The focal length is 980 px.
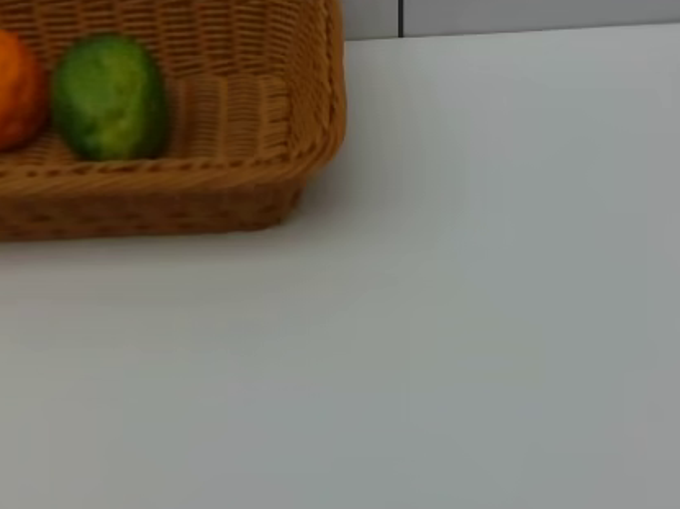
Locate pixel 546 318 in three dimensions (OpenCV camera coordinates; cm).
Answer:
(10.0, 3.1, 47.7)

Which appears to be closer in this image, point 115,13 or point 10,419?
point 10,419

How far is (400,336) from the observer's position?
47.5cm

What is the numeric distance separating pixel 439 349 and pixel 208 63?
0.261 meters

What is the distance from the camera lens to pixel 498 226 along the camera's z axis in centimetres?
52.7

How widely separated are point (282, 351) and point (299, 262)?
6.1cm

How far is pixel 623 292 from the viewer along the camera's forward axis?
486 mm

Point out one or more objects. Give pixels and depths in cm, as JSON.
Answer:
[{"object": "tan basket", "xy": [285, 177], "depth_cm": 47.9}]

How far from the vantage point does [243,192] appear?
0.494 meters

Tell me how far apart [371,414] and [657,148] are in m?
0.245

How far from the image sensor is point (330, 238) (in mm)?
528

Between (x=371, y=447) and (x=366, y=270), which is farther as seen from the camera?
(x=366, y=270)

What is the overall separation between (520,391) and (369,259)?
11.2 centimetres

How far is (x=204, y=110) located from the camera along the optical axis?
596mm

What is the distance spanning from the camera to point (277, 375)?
18.15 inches

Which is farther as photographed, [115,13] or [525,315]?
[115,13]

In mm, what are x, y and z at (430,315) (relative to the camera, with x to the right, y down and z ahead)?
(44, 30, 483)

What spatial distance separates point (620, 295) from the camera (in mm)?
485
